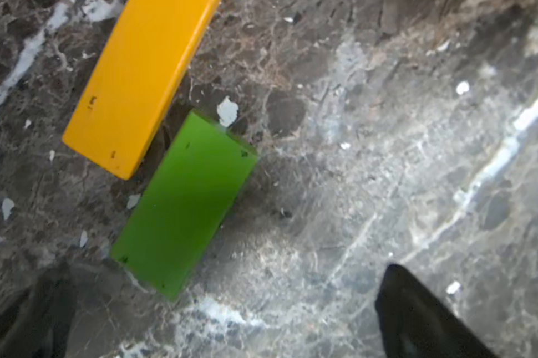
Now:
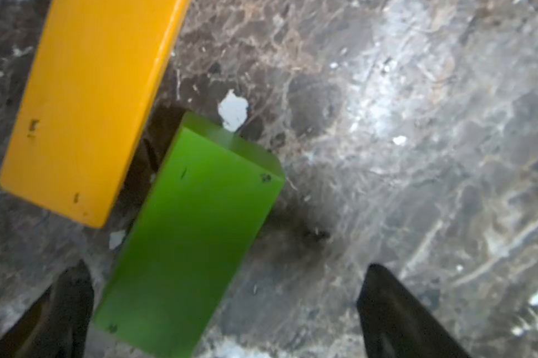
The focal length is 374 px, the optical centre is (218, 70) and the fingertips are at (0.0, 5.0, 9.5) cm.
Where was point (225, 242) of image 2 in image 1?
[212, 202]
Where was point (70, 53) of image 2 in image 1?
[122, 56]
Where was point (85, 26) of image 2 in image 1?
[136, 39]
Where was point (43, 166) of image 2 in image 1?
[93, 130]
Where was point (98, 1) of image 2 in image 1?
[146, 24]
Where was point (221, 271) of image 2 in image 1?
[207, 222]
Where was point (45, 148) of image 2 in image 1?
[96, 118]
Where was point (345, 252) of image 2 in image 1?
[302, 230]
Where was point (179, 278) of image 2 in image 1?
[177, 225]
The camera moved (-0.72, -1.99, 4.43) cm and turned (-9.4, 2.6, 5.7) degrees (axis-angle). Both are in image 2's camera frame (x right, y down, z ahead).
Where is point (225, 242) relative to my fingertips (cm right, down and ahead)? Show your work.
Same point in image 1: (212, 202)
Lens distortion: small
With the camera's turn undone = (212, 202) rotated by (9.4, -2.6, -5.7) degrees = (205, 137)
Parallax in y = 137 - 242 = -105 px
Pixels from centre = 137 - 70 = 67 px
Depth = (focal length * move down - pixels from centre * move ahead) / parallax = (374 * (-1.99) - 67 * 4.43) / (-105) = (-744.26 - 296.81) / (-105) = -1041.07 / (-105) = 9.9 cm
Right of the camera ~ 0.2 cm
Down from the camera ~ 4.3 cm
From the fingertips = (right, down, depth) - fingertips = (0.2, 4.3, 9.9) - (0.0, 5.0, 9.5) = (0.2, -0.7, 0.4) cm
Between the fingers? maybe
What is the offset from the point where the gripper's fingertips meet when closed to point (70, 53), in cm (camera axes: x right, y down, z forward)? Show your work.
Same point in image 1: (122, 56)
Lens distortion: small
With the camera's turn undone = (122, 56) rotated by (9.4, -2.6, -5.7) degrees = (98, 4)
Parallax in y = 4 - 53 = -49 px
Pixels from centre = 4 - 70 = -66 px
Depth = (focal length * move down - pixels from centre * move ahead) / parallax = (374 * (-1.99) - (-66) * 4.43) / (-49) = (-744.26 - (-292.38)) / (-49) = -451.88 / (-49) = 9.2 cm
Right of the camera = (x - centre x) * depth / focal length = (70 - 218) * 9.2 / 374 = -3.6 cm
Down from the camera = (y - centre y) * depth / focal length = (53 - 70) * 9.2 / 374 = -0.4 cm
From the fingertips = (right, down, depth) - fingertips = (-3.6, -0.4, 9.2) - (0.0, 5.0, 9.5) = (-3.6, -5.4, -0.3) cm
Between the fingers? no
